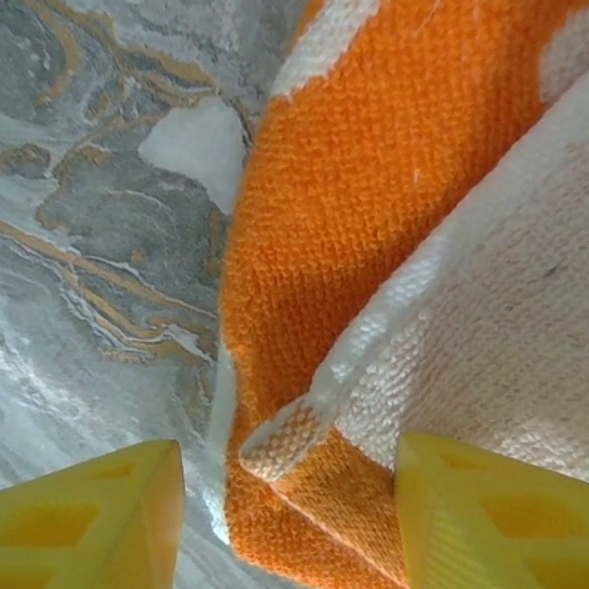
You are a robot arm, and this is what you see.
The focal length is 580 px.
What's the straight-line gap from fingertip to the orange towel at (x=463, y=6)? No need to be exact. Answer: Close to 0.07 m.
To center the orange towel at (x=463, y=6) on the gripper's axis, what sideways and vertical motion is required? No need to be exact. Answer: It's 0.02 m to the right and 0.07 m up in the gripper's frame.
